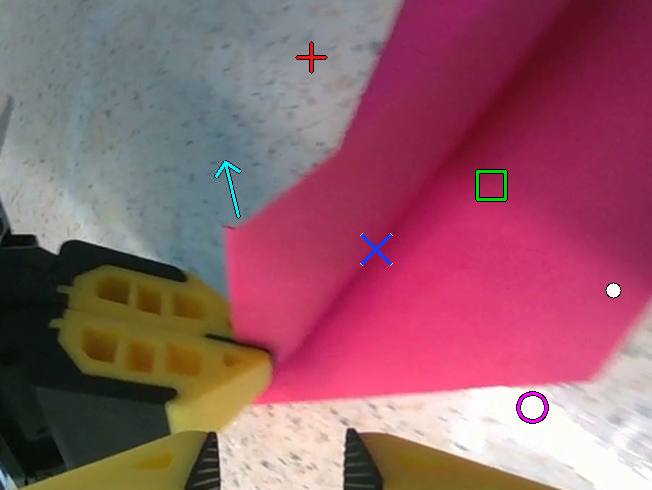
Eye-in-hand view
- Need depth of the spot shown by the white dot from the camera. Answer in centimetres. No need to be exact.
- 13 centimetres
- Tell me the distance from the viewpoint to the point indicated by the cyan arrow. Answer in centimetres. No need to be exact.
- 21 centimetres
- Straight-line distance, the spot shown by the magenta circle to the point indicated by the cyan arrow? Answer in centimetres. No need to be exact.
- 13 centimetres
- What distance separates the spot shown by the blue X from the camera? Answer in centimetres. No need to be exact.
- 17 centimetres
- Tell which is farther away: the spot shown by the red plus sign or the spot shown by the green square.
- The spot shown by the red plus sign
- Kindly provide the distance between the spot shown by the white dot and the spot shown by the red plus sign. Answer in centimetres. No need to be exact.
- 11 centimetres
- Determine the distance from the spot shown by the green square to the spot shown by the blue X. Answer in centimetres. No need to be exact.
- 4 centimetres
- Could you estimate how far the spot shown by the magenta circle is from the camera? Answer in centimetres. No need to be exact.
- 15 centimetres
